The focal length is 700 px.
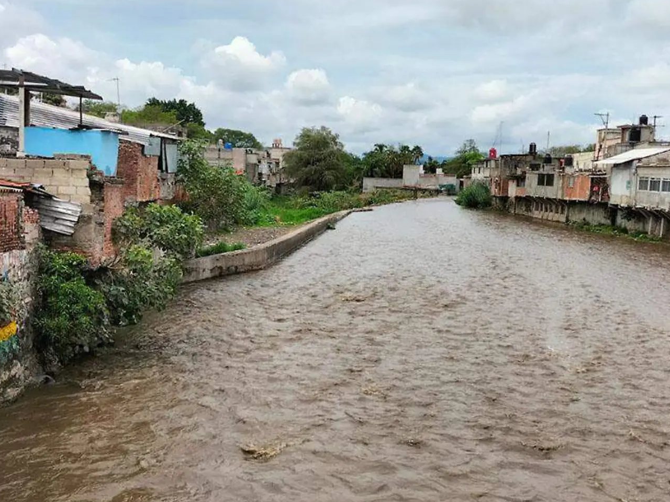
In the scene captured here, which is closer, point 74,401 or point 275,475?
point 275,475

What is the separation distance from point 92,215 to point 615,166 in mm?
33261

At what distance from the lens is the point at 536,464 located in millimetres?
7932

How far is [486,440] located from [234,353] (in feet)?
16.2

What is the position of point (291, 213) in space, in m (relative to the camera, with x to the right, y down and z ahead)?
(-2.78, -2.40, 44.63)

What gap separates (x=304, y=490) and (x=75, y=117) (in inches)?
550

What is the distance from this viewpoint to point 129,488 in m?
6.99

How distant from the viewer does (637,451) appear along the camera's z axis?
8.34 meters

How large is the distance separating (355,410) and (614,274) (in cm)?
1562

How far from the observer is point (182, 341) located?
12454 millimetres

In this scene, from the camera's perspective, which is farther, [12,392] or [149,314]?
[149,314]

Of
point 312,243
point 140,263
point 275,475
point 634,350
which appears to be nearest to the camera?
point 275,475

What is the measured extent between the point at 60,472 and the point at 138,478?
79cm

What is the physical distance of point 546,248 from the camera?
3038cm

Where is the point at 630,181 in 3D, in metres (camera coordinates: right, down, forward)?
(15.01, -3.53, 35.32)

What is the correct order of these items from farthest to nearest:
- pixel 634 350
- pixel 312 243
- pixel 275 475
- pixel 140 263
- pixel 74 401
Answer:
pixel 312 243
pixel 634 350
pixel 140 263
pixel 74 401
pixel 275 475

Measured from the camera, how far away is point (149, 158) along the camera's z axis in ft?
60.3

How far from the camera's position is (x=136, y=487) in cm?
703

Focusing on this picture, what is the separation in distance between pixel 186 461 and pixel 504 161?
173ft

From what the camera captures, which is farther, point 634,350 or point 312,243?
point 312,243

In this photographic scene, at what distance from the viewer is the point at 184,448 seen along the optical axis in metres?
7.98

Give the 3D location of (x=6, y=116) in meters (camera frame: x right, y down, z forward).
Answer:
(-6.62, -2.71, 13.96)

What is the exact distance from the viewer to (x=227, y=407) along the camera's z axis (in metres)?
9.35
